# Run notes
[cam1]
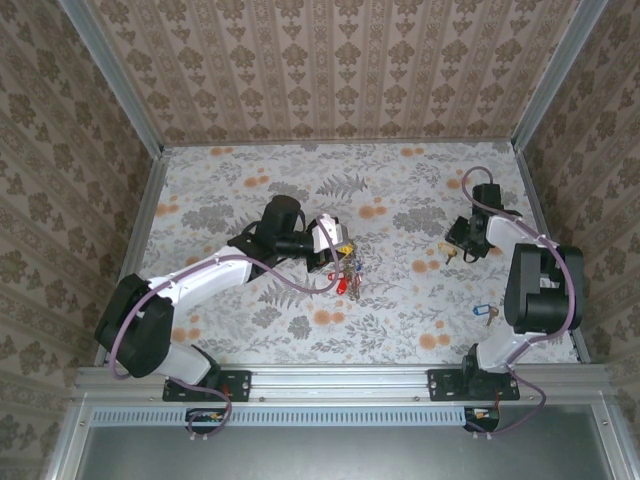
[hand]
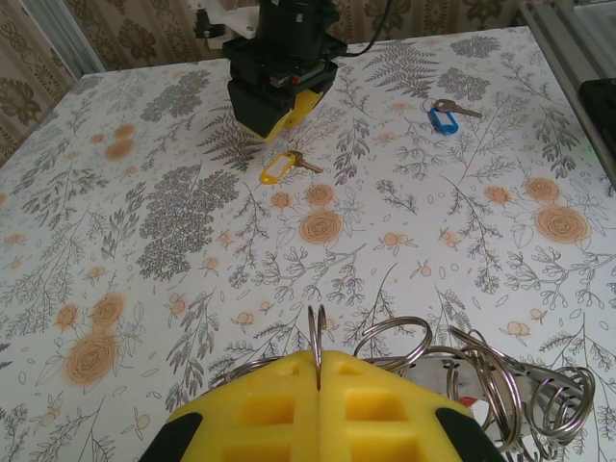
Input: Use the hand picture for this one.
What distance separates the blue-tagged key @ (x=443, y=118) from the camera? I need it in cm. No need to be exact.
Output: Close to 41 centimeters.
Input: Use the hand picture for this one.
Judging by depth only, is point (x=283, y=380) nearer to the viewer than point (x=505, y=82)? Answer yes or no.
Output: Yes.
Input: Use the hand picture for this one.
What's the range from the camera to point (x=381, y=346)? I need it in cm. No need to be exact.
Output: 27 centimeters or so.
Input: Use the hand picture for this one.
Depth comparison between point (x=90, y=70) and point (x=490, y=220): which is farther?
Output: Point (x=90, y=70) is further.
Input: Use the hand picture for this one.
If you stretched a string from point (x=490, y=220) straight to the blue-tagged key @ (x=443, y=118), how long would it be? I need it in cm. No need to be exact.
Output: My estimate is 15 centimeters.
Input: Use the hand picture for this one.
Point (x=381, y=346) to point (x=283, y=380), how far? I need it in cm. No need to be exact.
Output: Around 21 centimeters.
